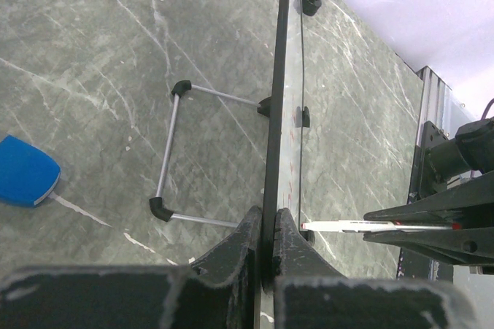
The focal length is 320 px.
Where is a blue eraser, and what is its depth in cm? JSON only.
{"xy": [16, 175], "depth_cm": 22.3}
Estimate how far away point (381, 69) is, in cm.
61.1
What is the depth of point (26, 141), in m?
0.249
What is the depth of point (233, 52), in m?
0.409
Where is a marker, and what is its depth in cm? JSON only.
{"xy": [355, 226], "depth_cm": 25.3}
